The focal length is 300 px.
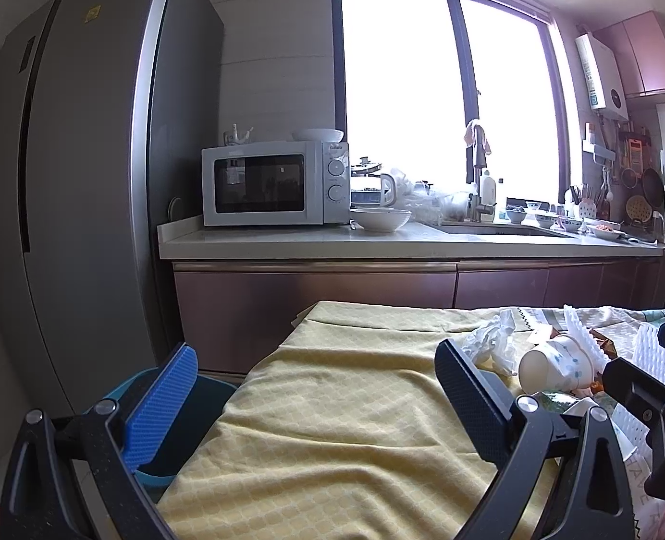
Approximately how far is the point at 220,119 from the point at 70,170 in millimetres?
732

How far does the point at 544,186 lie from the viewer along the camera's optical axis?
136.6 cm

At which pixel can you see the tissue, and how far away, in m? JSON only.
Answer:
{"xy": [495, 341], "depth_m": 0.282}

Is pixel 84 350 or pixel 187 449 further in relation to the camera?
pixel 84 350

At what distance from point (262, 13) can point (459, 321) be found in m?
1.453

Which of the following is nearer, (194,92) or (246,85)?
(194,92)

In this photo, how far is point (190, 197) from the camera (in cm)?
86.3

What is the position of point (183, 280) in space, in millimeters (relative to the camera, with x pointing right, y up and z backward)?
(-375, -28, -681)

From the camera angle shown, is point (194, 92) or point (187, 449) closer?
point (187, 449)

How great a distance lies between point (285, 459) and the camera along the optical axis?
0.198 m

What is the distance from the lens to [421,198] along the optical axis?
1.174 meters

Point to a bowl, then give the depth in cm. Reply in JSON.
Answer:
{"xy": [379, 218], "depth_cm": 81.2}

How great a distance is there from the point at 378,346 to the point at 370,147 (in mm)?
1120

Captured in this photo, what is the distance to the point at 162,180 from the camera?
669 mm

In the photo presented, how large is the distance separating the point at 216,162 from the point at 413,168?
898mm

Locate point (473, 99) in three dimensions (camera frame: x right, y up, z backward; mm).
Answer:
(737, 864, -1211)

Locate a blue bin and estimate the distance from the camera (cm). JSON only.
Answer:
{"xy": [197, 429], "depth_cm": 36.7}

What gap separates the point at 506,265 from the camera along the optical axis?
707 mm

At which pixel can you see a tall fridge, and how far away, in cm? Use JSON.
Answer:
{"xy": [86, 189], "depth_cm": 51.4}

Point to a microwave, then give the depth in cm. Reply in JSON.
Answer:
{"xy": [274, 183], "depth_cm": 82.6}

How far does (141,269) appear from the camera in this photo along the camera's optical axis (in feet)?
1.936

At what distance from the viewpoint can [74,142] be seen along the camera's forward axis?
478mm

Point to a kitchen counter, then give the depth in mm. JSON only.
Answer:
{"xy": [408, 245], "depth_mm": 683}
